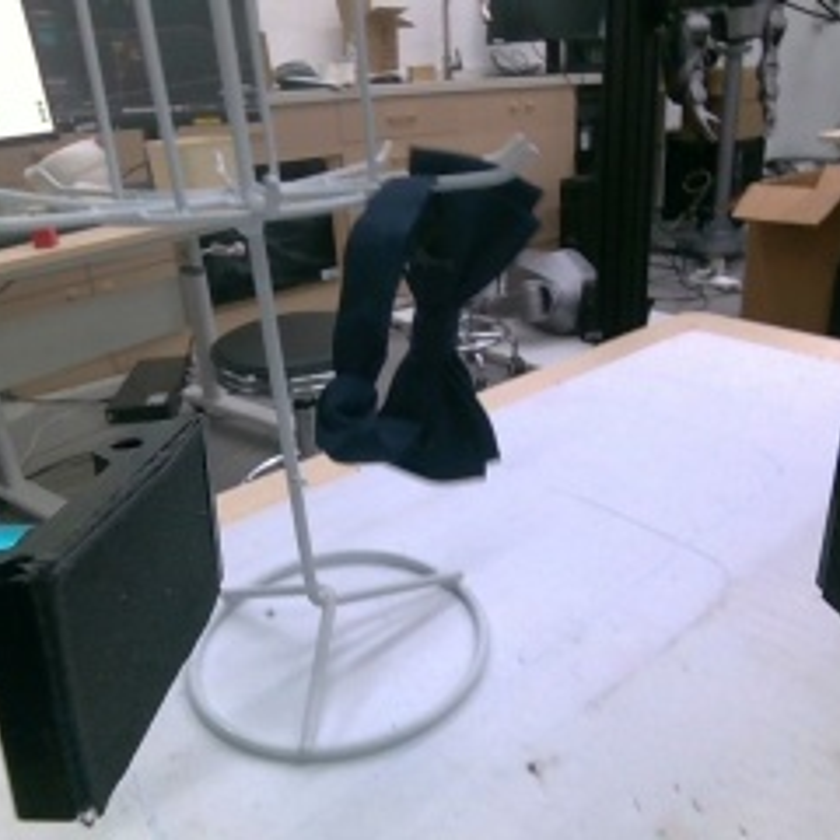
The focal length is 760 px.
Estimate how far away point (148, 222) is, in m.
0.222
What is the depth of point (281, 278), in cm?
286.1
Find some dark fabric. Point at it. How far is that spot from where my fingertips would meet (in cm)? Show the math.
Where the fingertips would meet: pixel (509, 469), depth ≈ 11.4 cm
Dark fabric: pixel (442, 239), depth ≈ 25.7 cm
Forward = object depth - fingertip depth = 25.7 - 11.4 = 14.3 cm
Right of the fingertips ≈ -1.0 cm
Down from the fingertips ≈ -6.8 cm
Total distance = sqrt(forward^2 + right^2 + down^2) = sqrt(14.3^2 + (-1.0)^2 + (-6.8)^2) = 15.9 cm
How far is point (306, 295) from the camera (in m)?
2.925
